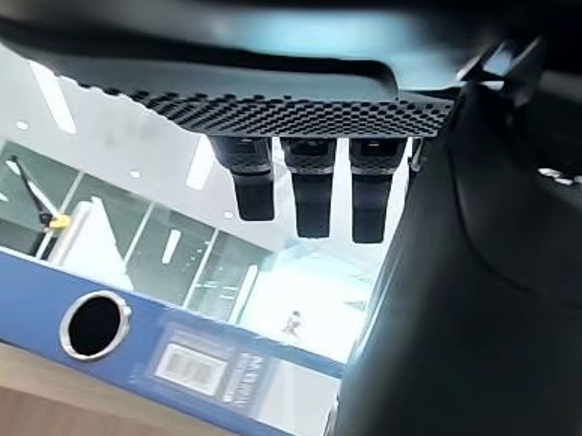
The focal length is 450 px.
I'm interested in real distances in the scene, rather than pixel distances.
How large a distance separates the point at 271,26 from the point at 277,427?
0.762 ft

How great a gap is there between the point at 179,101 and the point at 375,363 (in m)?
0.055

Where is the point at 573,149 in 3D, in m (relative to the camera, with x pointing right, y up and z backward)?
(0.033, 0.008, -0.049)

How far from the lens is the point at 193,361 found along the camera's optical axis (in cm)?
25.4

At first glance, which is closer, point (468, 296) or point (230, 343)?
point (468, 296)

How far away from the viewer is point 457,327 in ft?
0.192

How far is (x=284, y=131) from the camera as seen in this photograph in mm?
91

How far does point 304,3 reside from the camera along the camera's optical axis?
0.050 meters

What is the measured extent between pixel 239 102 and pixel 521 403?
0.064 metres

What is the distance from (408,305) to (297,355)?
197mm

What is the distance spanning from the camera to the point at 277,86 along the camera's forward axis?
66 millimetres

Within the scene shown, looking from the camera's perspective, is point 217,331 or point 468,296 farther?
point 217,331

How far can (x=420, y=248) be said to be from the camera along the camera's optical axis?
0.198ft

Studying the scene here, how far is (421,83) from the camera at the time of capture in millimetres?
62

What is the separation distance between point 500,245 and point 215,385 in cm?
22.6

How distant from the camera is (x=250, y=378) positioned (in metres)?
0.250

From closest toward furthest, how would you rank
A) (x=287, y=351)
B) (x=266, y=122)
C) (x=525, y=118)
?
(x=525, y=118), (x=266, y=122), (x=287, y=351)

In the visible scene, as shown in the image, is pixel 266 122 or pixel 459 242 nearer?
pixel 459 242

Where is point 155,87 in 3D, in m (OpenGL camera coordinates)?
(-0.020, 0.020, -0.074)

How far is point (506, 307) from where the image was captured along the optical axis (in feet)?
0.182

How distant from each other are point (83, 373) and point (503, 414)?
25.1 cm

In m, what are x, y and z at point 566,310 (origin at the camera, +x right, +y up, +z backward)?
(0.035, -0.012, -0.054)

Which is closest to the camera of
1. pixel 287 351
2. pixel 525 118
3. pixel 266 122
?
pixel 525 118
